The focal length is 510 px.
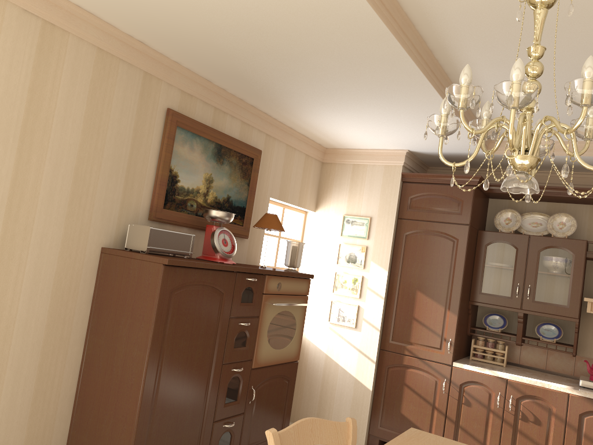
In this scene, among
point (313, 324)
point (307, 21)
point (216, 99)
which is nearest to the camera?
point (307, 21)

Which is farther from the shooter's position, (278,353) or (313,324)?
(313,324)

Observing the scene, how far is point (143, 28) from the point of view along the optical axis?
104 inches

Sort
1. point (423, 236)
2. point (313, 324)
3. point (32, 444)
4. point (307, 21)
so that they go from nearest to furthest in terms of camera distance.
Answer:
point (307, 21)
point (32, 444)
point (423, 236)
point (313, 324)

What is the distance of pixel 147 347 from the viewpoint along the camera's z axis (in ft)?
8.27

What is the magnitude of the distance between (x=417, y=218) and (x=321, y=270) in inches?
39.0

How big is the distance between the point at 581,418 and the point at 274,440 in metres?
2.74

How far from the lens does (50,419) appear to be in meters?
2.63

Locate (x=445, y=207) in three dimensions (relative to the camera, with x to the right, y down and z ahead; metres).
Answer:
(1.22, -0.12, 4.20)

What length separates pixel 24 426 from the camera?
251 centimetres

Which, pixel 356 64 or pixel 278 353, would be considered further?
pixel 278 353

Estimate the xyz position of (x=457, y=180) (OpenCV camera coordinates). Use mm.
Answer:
(1305, -341, 4170)

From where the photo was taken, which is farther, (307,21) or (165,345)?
(165,345)

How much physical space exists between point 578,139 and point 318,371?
2789mm

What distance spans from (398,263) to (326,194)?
93cm

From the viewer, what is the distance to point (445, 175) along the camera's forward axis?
4.20 m

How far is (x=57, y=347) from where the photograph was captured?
2.62m

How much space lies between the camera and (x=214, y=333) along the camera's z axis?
9.62 feet

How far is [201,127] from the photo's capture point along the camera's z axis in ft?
10.9

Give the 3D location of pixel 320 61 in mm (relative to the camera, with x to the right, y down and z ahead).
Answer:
(128, -858, 2743)

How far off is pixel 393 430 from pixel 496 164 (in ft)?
7.82

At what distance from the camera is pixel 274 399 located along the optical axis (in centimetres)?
355

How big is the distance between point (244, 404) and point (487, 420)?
1877 mm
